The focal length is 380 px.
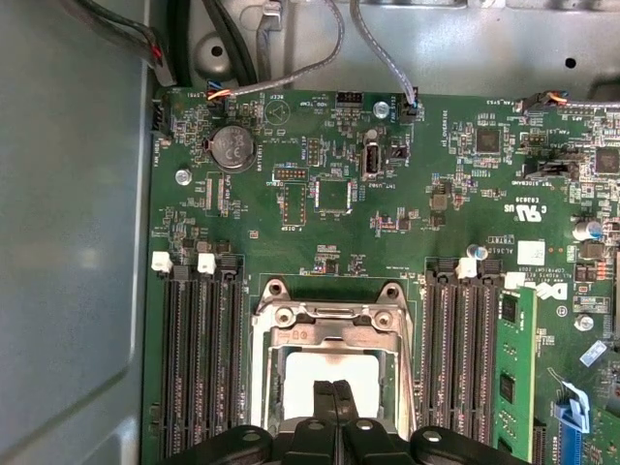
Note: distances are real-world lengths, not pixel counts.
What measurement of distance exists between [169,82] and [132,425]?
162 millimetres

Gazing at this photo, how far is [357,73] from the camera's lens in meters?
0.200

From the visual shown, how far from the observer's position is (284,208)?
185 mm

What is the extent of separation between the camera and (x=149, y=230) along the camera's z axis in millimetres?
185

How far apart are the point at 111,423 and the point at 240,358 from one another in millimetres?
59

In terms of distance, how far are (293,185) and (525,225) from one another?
11.4 cm

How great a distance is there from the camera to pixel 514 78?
0.198 metres

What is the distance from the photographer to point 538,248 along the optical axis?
0.600ft

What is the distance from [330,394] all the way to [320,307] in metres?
0.047

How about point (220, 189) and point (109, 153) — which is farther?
point (220, 189)

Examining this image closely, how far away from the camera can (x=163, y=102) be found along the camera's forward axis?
180 mm

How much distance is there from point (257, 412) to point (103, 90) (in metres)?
0.155

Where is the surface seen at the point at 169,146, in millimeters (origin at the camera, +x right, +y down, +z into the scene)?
(-69, -44, 186)

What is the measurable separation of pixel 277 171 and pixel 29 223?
10.3cm

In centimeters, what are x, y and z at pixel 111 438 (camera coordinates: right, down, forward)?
(-8.8, 9.0, 16.9)

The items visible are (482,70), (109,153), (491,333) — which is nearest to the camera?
(109,153)

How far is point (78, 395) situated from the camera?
0.138 meters

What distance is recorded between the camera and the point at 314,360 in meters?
0.175

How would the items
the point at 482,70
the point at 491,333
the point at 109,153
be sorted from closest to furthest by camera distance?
the point at 109,153
the point at 491,333
the point at 482,70

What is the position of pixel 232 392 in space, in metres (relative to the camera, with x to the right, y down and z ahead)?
(-0.037, 0.074, 0.182)

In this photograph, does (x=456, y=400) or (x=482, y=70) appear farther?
(x=482, y=70)

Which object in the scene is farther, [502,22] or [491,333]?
[502,22]

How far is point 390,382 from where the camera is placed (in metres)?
0.182
